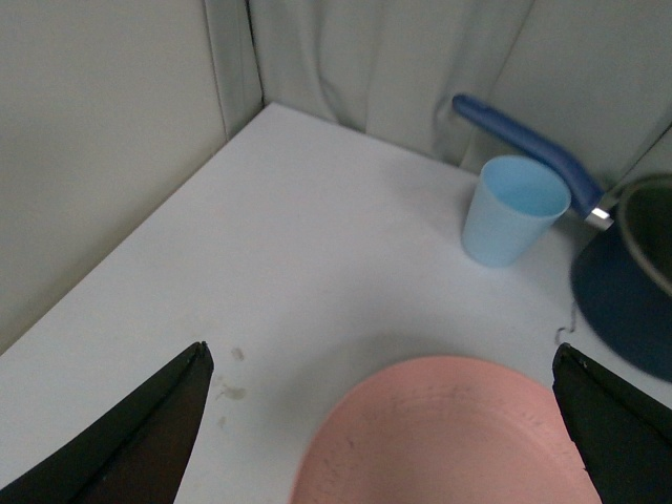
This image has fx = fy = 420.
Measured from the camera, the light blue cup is 39 centimetres away.
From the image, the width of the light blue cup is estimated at 7 centimetres.
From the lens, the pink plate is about 30 centimetres away.
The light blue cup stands 9 centimetres high.
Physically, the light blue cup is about 10 centimetres in length.
